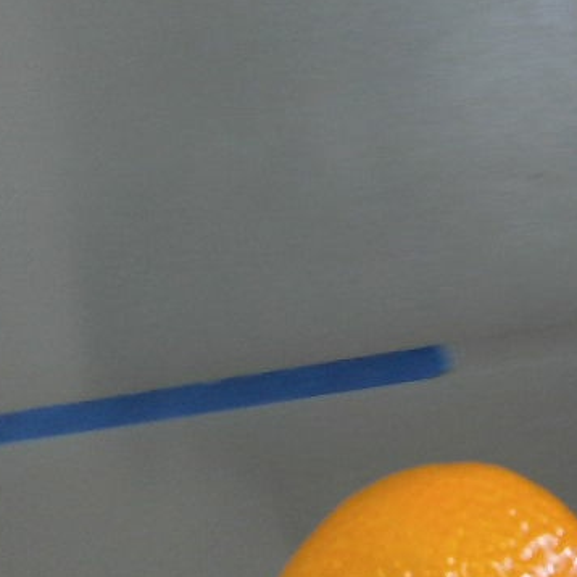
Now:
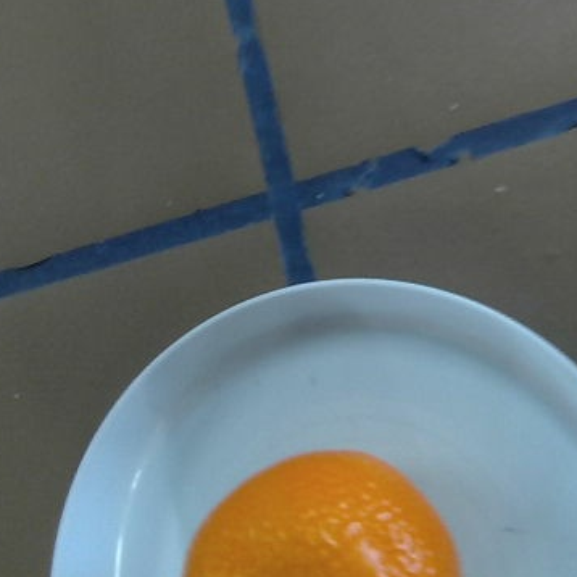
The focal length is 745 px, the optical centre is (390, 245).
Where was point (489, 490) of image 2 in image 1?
out of view
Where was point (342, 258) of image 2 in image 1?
out of view
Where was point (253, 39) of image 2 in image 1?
out of view
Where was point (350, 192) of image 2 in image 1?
out of view
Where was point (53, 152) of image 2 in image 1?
out of view
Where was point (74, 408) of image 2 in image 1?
out of view
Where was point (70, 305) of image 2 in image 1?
out of view
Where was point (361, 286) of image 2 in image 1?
out of view
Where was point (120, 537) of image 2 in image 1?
out of view
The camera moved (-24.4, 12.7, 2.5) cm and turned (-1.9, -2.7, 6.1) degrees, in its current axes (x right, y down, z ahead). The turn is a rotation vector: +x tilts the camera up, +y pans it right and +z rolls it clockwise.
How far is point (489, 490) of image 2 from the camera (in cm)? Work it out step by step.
Same point in image 1: out of view, so can't triangulate
Estimated depth ≈ 22.3 cm
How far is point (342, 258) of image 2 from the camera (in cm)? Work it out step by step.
Same point in image 1: out of view, so can't triangulate
Estimated depth ≈ 24.6 cm
